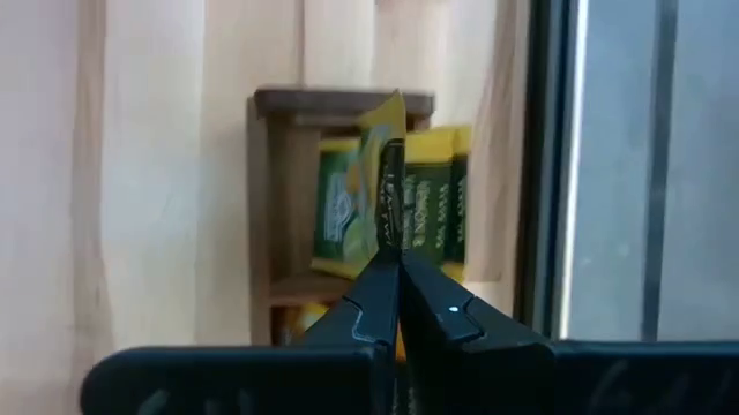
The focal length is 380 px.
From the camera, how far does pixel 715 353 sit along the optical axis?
0.114 ft

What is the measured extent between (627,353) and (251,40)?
20.5cm

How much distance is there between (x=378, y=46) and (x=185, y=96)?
0.344 ft

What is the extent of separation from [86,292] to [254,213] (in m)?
0.088

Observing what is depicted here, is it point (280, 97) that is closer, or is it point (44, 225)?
point (280, 97)

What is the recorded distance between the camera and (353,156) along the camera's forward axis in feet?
0.566

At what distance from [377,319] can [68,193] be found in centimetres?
18.4

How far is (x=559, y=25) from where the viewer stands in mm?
215

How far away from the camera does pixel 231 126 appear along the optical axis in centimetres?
19.2

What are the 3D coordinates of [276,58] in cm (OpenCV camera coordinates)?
(-4.8, -7.8, 19.6)

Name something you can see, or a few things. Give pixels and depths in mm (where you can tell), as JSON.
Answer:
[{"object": "yellow-green tea sachet", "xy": [387, 197]}, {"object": "wooden tray", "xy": [260, 219], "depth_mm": 197}]

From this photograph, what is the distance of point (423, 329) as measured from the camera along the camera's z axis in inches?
3.05

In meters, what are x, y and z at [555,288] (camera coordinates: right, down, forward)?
(0.111, 0.049, 0.221)

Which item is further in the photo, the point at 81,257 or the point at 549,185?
the point at 549,185

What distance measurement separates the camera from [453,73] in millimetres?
218

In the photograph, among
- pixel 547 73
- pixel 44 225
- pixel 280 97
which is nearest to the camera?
pixel 280 97

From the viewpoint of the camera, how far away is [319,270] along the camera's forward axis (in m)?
0.190

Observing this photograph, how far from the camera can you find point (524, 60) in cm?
22.8
